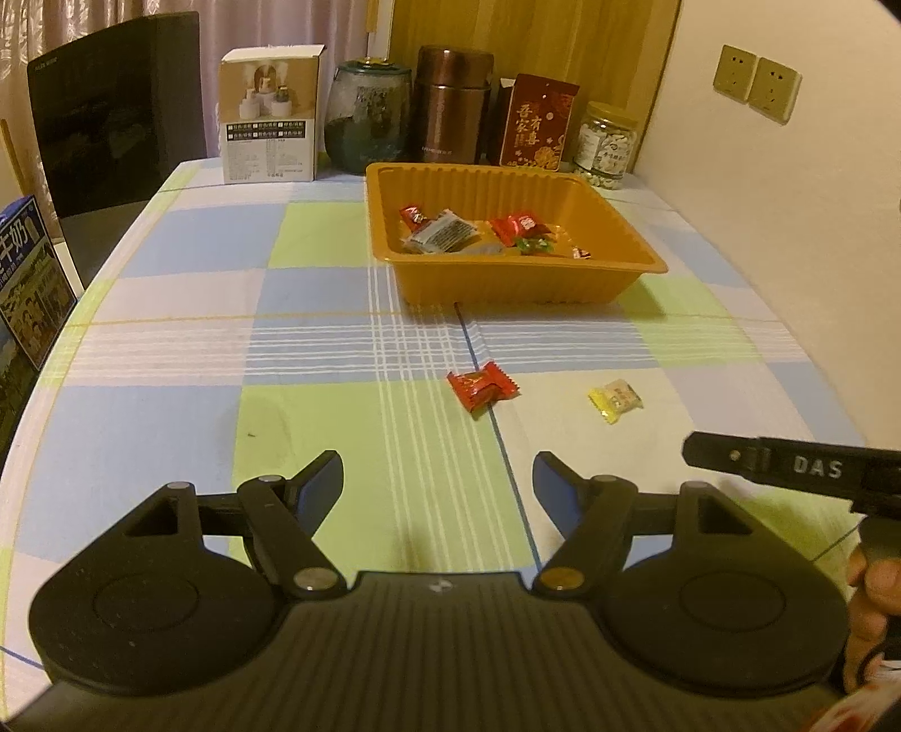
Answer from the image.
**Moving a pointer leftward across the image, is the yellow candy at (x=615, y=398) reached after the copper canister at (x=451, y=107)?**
no

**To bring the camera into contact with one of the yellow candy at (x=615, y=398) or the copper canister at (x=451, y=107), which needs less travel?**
the yellow candy

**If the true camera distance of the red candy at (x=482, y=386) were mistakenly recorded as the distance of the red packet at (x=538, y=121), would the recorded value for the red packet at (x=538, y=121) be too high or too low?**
too low

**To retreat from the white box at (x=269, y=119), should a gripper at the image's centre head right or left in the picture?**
right

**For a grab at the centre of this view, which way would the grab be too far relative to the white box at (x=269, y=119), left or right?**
right

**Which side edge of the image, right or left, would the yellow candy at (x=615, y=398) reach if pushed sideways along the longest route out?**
left

